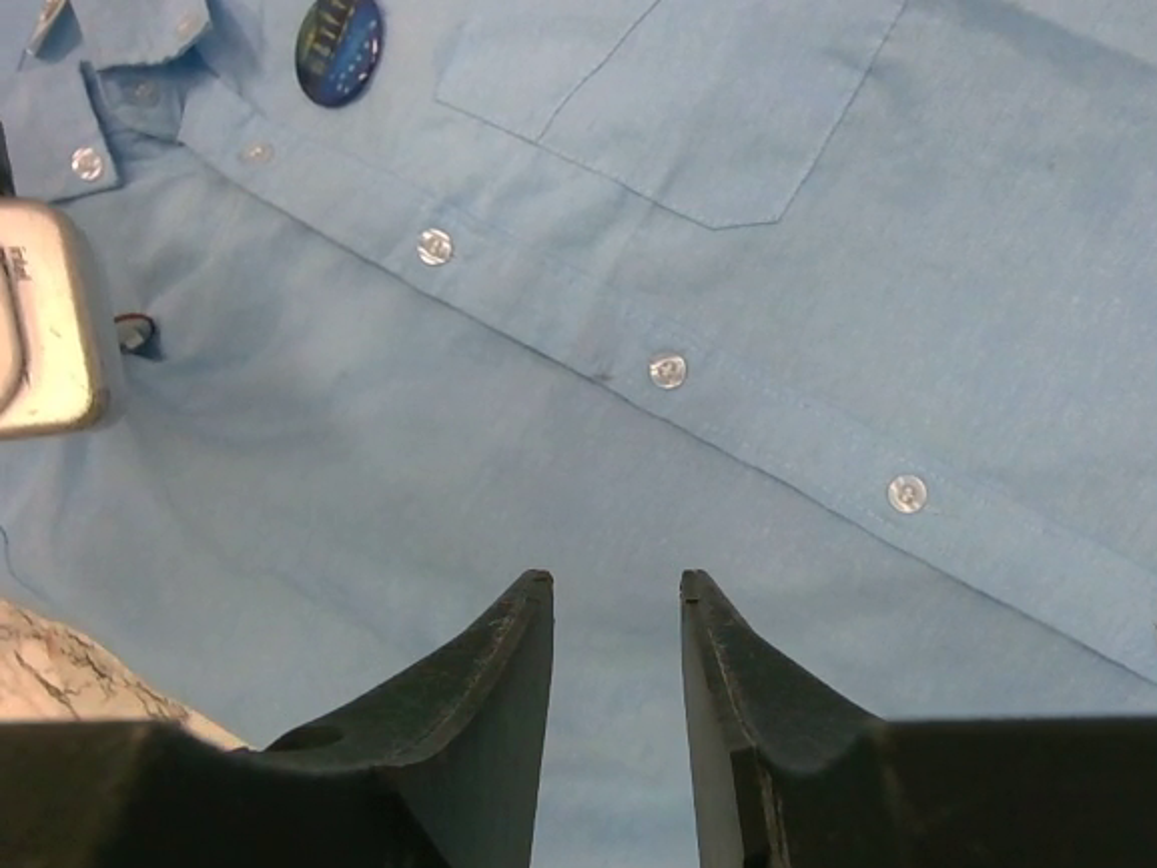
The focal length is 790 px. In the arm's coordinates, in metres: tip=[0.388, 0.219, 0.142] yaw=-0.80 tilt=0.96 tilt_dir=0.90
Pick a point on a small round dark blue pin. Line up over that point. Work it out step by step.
Small round dark blue pin: at (341, 35)
Going straight down, the gripper lands at: (691, 571)
Gap right in the picture ≈ -0.121 m
Gap up in the picture ≈ 0.191 m
Picture right, in the arm's axes = (cos(yaw), sin(yaw)) = (cos(-0.80), sin(-0.80)) = (0.697, -0.717)
Picture up, in the arm's axes = (-sin(yaw), cos(yaw)) = (0.717, 0.697)
Move = gap right * picture right + gap up * picture up = -0.121 * (0.697, -0.717) + 0.191 * (0.717, 0.697) = (0.053, 0.220) m
New position = tip + move = (0.388, 0.219) + (0.053, 0.220) = (0.441, 0.439) m
Distance to move = sqrt(0.053^2 + 0.220^2) = 0.226 m
Lined up already (within 0.02 m)? 0.226 >= 0.02, so no
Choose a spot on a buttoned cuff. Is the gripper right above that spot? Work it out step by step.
Buttoned cuff: at (61, 155)
Going straight down, the gripper lands at: (691, 571)
Gap right in the picture ≈ -0.231 m
Gap up in the picture ≈ 0.156 m
Picture right, in the arm's axes = (cos(yaw), sin(yaw)) = (cos(-0.80), sin(-0.80)) = (0.697, -0.717)
Picture up, in the arm's axes = (-sin(yaw), cos(yaw)) = (0.717, 0.697)
Move = gap right * picture right + gap up * picture up = -0.231 * (0.697, -0.717) + 0.156 * (0.717, 0.697) = (-0.049, 0.274) m
New position = tip + move = (0.388, 0.219) + (-0.049, 0.274) = (0.339, 0.493) m
Distance to move = sqrt((-0.049)^2 + 0.274^2) = 0.278 m
Lined up (within 0.02 m)? 0.278 >= 0.02, so no
